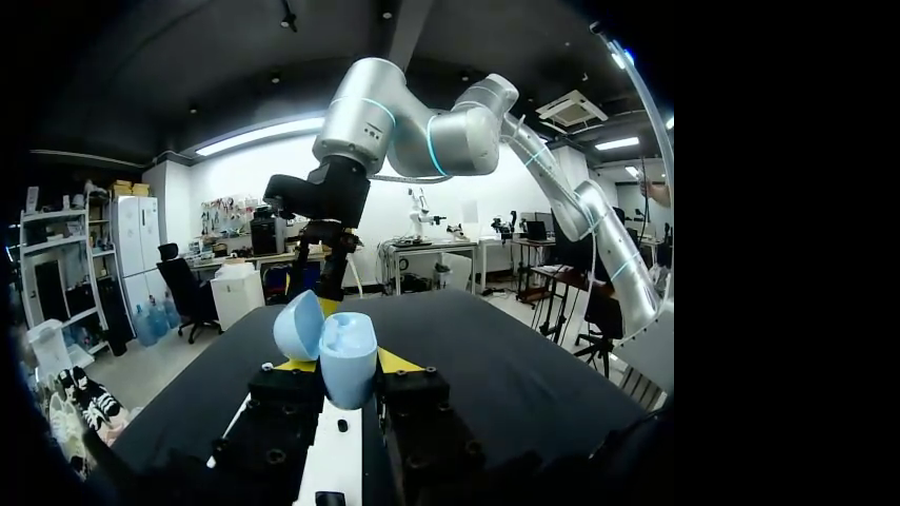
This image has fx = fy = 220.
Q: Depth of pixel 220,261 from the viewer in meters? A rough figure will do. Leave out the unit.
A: 2.6
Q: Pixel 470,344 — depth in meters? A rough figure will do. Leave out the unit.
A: 0.4
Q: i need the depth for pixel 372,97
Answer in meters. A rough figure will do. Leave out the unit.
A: 0.2
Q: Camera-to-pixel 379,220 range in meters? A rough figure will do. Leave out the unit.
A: 3.0
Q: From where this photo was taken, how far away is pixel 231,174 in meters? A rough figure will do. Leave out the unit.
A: 3.0
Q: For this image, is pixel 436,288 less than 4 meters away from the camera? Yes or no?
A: yes
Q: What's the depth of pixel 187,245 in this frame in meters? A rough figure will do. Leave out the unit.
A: 3.0
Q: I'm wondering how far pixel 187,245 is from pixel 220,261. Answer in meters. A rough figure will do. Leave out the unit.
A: 1.2
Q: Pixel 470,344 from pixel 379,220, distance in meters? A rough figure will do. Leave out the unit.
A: 2.8
